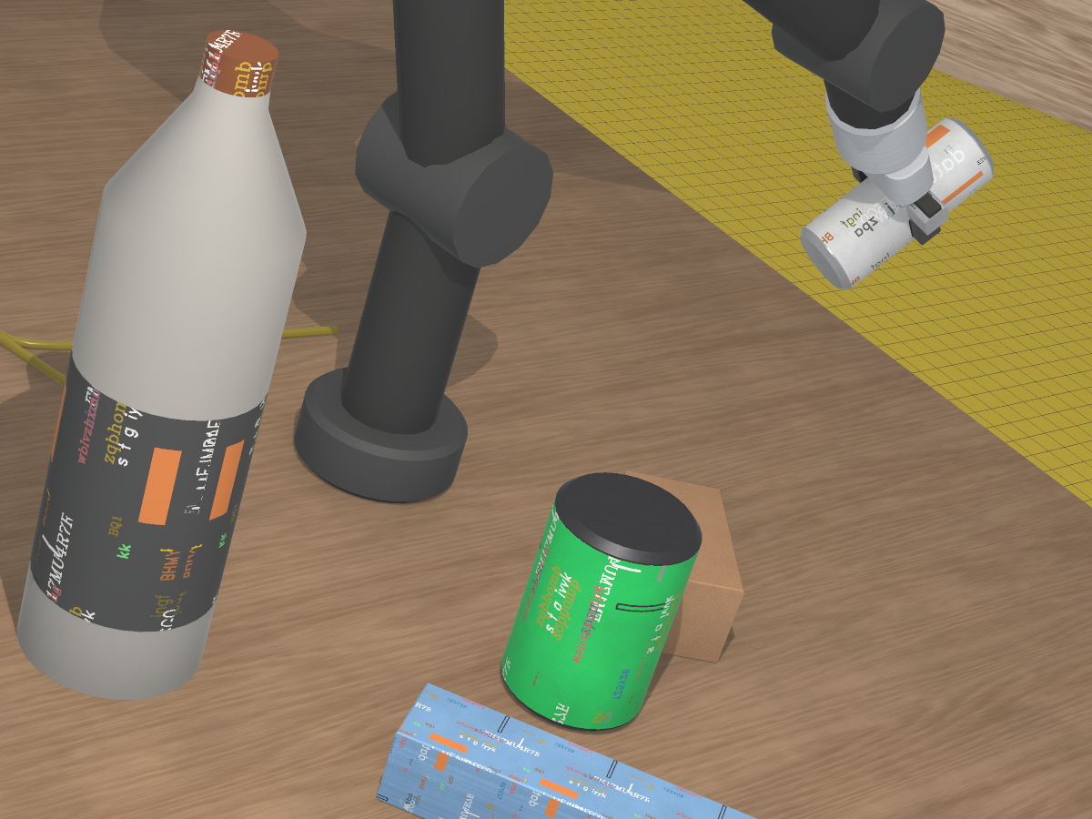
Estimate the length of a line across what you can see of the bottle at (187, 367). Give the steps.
Actual size ~ 8.6 cm
Edges: (73, 345), (269, 384)
Size in the image = sqrt((269 - 73)**2 + (384 - 345)**2) = 200 px
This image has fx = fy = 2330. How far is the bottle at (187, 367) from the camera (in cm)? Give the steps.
Distance = focal length * actual size / size in the image = 2330 * 8.6 / 200 = 100.2 cm
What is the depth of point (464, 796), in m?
1.046
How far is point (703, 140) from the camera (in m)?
3.576
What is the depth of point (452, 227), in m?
1.181
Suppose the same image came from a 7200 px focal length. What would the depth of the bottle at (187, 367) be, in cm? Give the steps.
Distance = focal length * actual size / size in the image = 7200 * 8.6 / 200 = 309.6 cm
